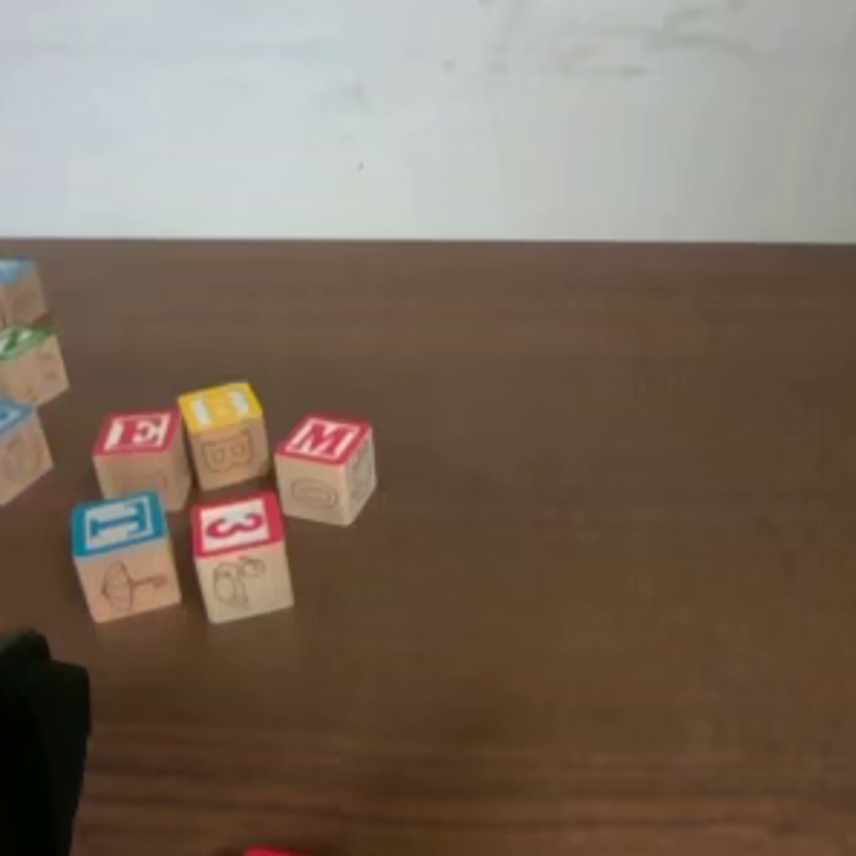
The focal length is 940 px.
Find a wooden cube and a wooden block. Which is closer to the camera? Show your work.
Wooden cube: at (125, 563), depth ≈ 32.3 cm
Wooden block: at (324, 453), depth ≈ 36.7 cm
Compare the depths: 32.3 < 36.7
Closer: wooden cube
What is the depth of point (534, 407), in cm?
45.4
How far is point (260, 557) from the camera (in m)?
0.324
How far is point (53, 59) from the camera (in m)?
0.573
